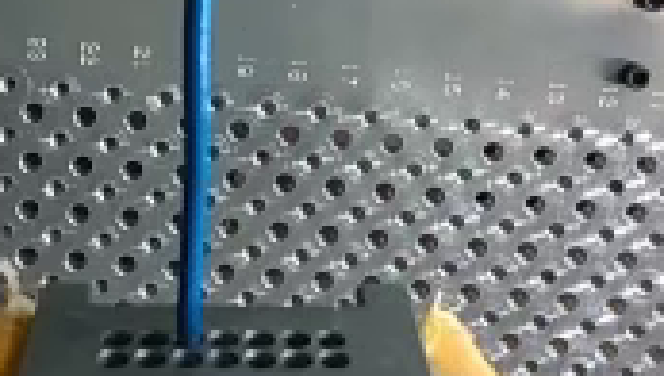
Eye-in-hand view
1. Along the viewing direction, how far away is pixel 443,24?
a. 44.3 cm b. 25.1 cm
a
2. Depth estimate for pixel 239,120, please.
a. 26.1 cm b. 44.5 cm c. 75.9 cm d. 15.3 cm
b
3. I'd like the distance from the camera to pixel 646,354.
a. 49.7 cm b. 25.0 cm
a
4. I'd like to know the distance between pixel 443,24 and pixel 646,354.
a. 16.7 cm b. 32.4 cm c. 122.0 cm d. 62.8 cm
a
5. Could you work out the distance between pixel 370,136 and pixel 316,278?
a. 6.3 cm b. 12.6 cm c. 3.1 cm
a
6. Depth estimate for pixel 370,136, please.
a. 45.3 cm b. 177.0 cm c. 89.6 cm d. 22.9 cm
a
